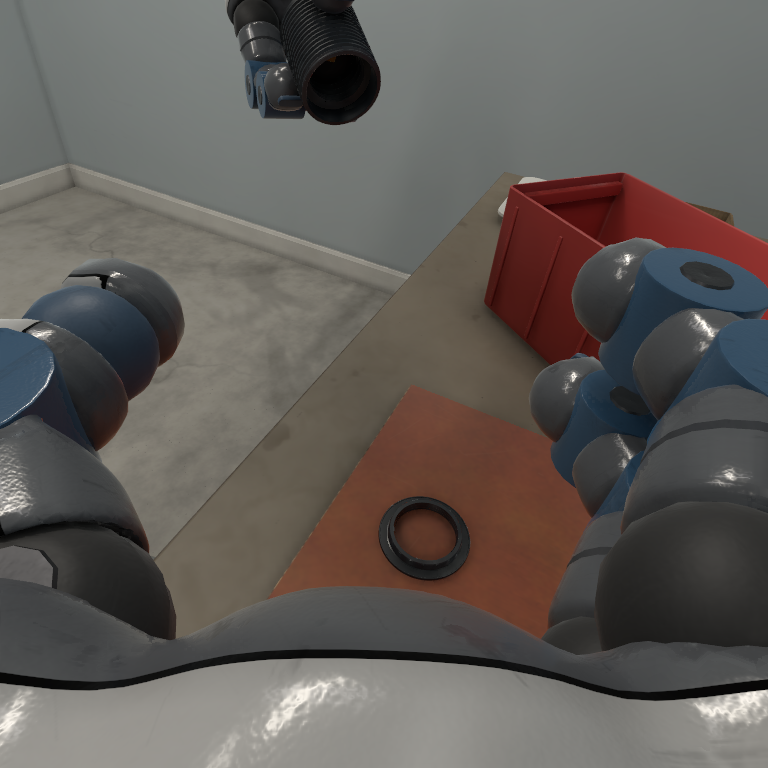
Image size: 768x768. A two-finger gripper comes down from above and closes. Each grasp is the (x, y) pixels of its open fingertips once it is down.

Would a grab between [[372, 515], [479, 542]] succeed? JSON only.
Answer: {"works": true}

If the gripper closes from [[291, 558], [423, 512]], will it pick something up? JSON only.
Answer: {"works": false, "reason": "finger_hits_object"}

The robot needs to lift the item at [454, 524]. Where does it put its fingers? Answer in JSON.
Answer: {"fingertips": [[372, 519], [478, 554]]}

